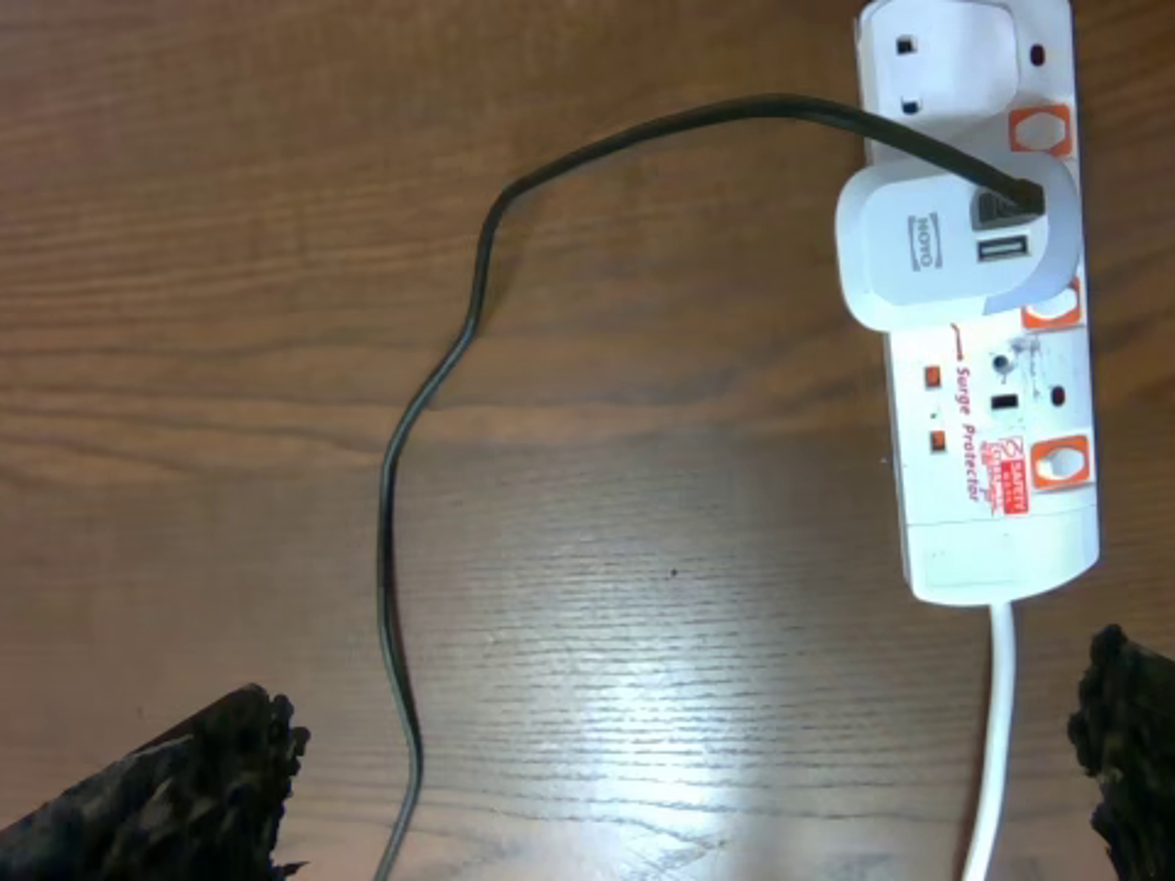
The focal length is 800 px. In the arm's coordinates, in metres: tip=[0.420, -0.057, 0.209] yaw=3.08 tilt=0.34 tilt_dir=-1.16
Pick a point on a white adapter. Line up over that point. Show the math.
White adapter: at (941, 241)
Spot straight below the gripper: (744, 458)
Gap right in the image ≈ 0.058 m
Gap up in the image ≈ 0.075 m
Image right, in the arm's axes = (cos(yaw), sin(yaw)) = (cos(3.08), sin(3.08)) = (-0.998, 0.062)
Image up, in the arm's axes = (-sin(yaw), cos(yaw)) = (-0.062, -0.998)
Move = gap right × image right + gap up × image up = 0.058 × (-0.998, 0.062) + 0.075 × (-0.062, -0.998) = (-0.063, -0.071) m
Goal = tip + move = (0.420, -0.057) + (-0.063, -0.071) = (0.357, -0.128) m
Distance to move = √((-0.063)² + (-0.071)²) = 0.095 m
Lined up already (within 0.02 m)? 0.095 ≥ 0.02, so no
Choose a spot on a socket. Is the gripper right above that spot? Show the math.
Socket: at (995, 466)
Spot straight below the gripper: (744, 458)
Gap right in the image ≈ 0.085 m
Gap up in the image ≈ 0.004 m
Image right, in the arm's axes = (cos(yaw), sin(yaw)) = (cos(3.08), sin(3.08)) = (-0.998, 0.062)
Image up, in the arm's axes = (-sin(yaw), cos(yaw)) = (-0.062, -0.998)
Move = gap right × image right + gap up × image up = 0.085 × (-0.998, 0.062) + 0.004 × (-0.062, -0.998) = (-0.085, 0.001) m
Goal = tip + move = (0.420, -0.057) + (-0.085, 0.001) = (0.335, -0.056) m
Distance to move = √((-0.085)² + 0.001²) = 0.085 m
Lined up (within 0.02 m)? 0.085 ≥ 0.02, so no
